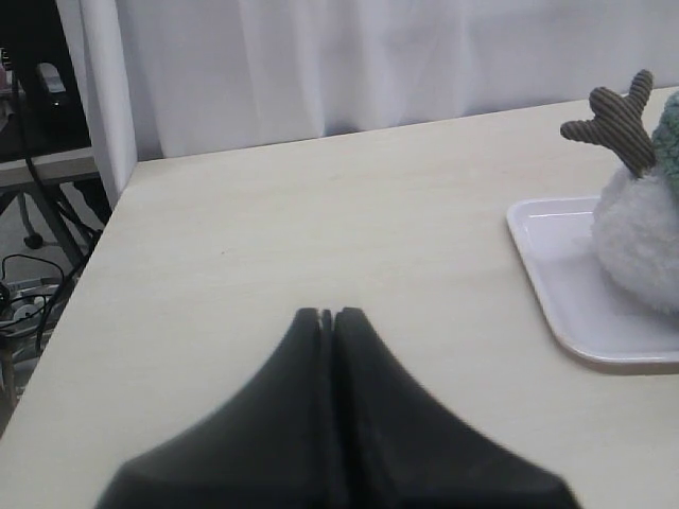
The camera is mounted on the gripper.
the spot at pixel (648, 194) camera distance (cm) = 31.7
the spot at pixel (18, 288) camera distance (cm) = 136.2
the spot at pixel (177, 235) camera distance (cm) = 53.0
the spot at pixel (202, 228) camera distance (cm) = 53.7
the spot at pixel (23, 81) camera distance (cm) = 70.4
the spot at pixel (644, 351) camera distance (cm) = 32.6
